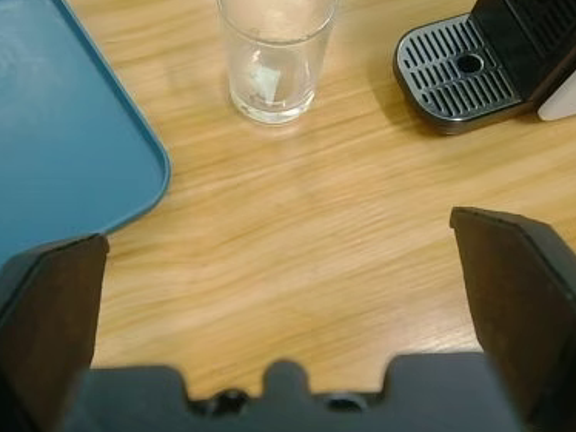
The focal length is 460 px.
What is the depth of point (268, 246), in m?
0.313
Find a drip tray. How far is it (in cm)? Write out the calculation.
Pixel: (448, 70)
Edge pixels: (425, 26), (480, 125)
Size in pixels = sqrt((480 - 425)^2 + (125 - 26)^2) = 113 px
True size ≈ 8.6 cm
Depth = focal length * true size / size in pixels = 460 * 8.6 / 113 = 35.0 cm
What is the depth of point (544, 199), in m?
0.334
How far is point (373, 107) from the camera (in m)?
0.349
